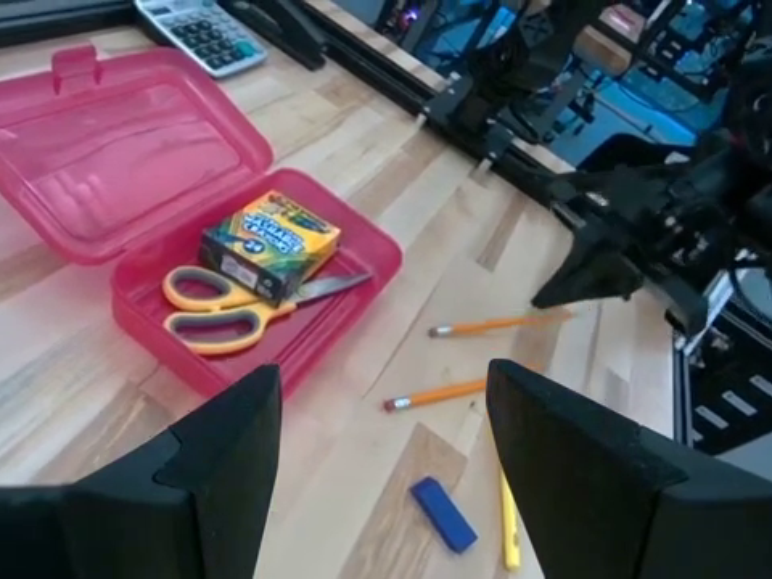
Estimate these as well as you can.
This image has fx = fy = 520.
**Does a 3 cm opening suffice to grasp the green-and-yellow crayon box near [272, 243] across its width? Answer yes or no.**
No

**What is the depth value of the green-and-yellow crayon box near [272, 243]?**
Approximately 39.3 cm

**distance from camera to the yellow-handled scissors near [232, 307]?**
Approximately 38.1 cm

